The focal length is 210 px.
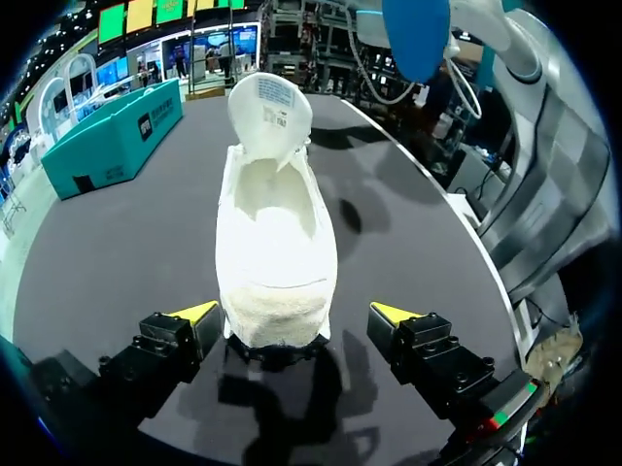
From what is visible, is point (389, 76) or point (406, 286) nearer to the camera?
point (406, 286)

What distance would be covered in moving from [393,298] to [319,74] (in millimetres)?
2383

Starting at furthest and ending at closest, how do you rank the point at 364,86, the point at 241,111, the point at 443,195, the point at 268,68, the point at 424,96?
the point at 424,96 → the point at 364,86 → the point at 268,68 → the point at 443,195 → the point at 241,111

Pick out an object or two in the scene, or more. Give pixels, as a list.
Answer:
- shoe (276, 242)

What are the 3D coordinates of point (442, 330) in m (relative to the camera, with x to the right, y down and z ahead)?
(0.055, 0.039, 0.062)

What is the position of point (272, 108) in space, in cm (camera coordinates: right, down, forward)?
(-2.5, -9.5, 13.6)

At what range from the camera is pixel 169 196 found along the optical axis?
263 millimetres

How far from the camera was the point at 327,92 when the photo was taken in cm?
200.6

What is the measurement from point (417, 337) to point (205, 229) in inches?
9.48

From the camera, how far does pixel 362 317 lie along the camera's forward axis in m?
0.186

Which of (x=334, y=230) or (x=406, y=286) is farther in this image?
(x=334, y=230)

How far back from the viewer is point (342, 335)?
173 millimetres

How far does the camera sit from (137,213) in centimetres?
23.5

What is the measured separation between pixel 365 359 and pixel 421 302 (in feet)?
0.316

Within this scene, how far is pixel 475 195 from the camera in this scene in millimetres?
774

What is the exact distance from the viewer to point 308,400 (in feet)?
0.429

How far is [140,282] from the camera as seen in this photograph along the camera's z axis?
17.3cm

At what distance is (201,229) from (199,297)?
0.294ft
